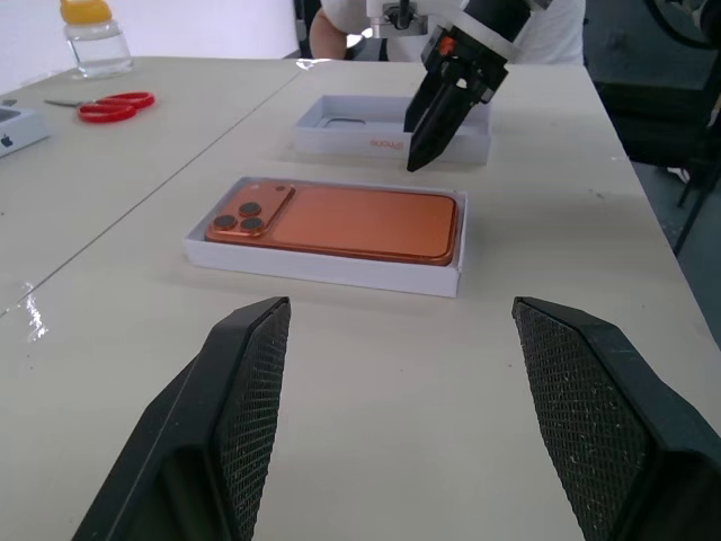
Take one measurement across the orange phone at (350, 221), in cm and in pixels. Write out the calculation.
True span ~ 15.9 cm
Edge pixels: (224, 208), (456, 232)
Span in the image = sqrt((456 - 224)**2 + (232 - 208)**2) = 233 px
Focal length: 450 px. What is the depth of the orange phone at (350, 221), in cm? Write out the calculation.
Depth = focal length * true span / span in the image = 450 * 15.9 / 233 = 30.7 cm
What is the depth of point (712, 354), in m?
0.217
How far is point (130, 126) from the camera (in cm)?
50.8
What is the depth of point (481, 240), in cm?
29.8
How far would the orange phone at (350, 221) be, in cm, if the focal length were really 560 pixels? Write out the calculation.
Depth = focal length * true span / span in the image = 560 * 15.9 / 233 = 38.2 cm
